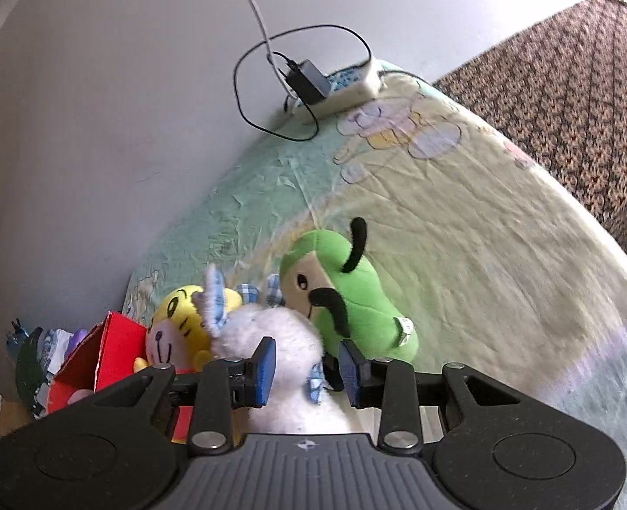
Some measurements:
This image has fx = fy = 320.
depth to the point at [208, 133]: 59.7 centimeters
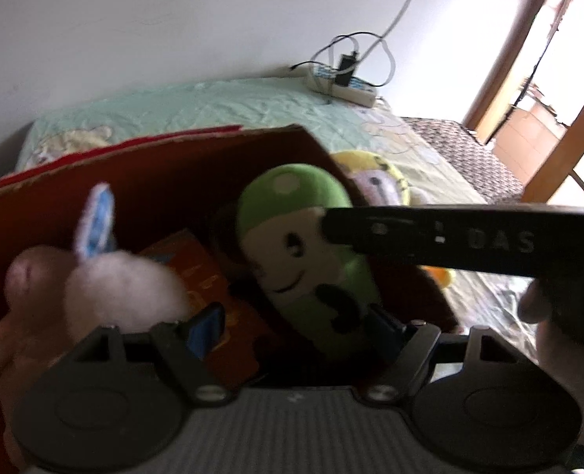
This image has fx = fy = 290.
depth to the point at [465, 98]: 103.4 centimeters
